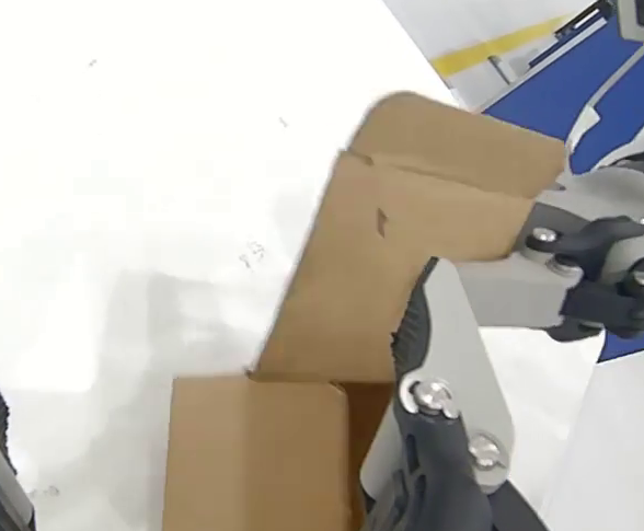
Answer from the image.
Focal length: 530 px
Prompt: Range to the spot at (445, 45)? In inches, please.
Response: Its depth is about 102in.

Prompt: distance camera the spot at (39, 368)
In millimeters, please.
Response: Approximately 228mm.

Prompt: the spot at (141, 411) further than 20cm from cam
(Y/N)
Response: Y

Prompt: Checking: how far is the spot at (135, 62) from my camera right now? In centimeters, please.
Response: It's about 35cm away.

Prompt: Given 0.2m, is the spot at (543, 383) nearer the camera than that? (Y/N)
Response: N

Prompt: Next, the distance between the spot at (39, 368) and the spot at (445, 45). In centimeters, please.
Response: It's about 269cm.

